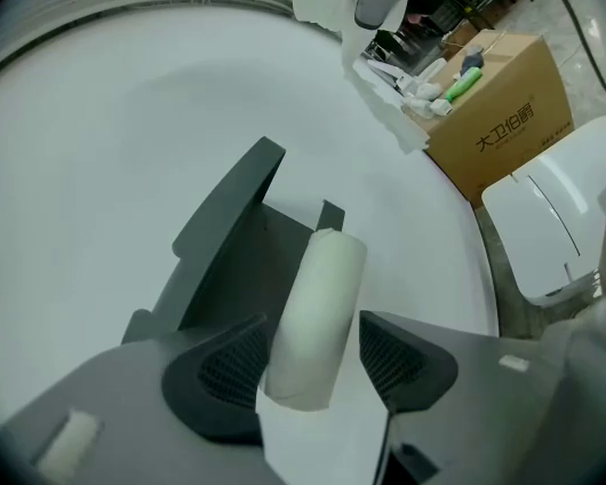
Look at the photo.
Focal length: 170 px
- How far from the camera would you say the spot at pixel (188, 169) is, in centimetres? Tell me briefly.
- The camera is separated from the spot at pixel (188, 169) by 17 cm.
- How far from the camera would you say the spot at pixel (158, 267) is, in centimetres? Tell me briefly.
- The camera is separated from the spot at pixel (158, 267) by 13 cm.
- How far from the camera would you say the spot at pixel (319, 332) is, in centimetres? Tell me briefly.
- The camera is separated from the spot at pixel (319, 332) by 8 cm.
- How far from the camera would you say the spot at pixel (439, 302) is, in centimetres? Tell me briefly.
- The camera is separated from the spot at pixel (439, 302) by 29 cm.
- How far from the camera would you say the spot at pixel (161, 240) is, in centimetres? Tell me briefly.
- The camera is separated from the spot at pixel (161, 240) by 14 cm.
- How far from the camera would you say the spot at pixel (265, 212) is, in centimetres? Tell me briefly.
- The camera is separated from the spot at pixel (265, 212) by 20 cm.
